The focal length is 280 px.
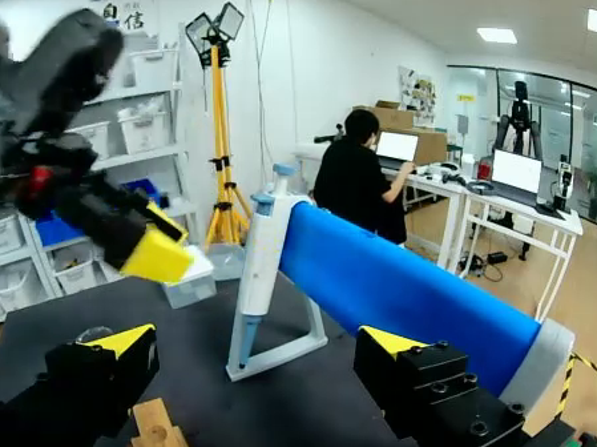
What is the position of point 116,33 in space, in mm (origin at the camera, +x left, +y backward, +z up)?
(93, -102, 106)

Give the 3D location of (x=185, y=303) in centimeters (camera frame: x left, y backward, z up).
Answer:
(22.2, -51.1, -16.1)

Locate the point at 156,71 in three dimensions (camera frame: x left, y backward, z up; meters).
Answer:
(0.846, -1.396, 0.965)

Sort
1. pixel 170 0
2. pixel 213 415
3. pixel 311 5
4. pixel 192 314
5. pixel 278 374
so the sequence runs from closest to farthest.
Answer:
pixel 213 415
pixel 278 374
pixel 192 314
pixel 170 0
pixel 311 5

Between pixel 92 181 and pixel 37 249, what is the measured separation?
180.2cm

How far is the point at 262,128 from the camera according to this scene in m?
2.523

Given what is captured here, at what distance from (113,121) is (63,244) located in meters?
0.935

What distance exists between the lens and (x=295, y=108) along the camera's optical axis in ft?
8.884

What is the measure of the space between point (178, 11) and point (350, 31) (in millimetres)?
2095

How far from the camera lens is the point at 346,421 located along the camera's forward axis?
11.49 inches

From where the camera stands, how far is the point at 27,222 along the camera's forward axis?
3.634 ft

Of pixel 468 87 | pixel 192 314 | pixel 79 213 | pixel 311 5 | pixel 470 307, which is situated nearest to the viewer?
pixel 79 213

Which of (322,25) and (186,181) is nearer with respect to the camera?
(186,181)

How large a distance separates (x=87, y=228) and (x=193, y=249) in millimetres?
515

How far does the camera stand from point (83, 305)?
0.471 meters

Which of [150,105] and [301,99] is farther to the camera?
[301,99]

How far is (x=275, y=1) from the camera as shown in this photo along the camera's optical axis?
7.226 feet

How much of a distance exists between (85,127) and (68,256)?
0.993 meters

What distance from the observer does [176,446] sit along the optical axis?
0.589 feet

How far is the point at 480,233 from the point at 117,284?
10.729 ft

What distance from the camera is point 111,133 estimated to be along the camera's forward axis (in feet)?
5.122

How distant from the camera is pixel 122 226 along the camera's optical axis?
110 millimetres

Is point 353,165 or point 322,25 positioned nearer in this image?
point 353,165
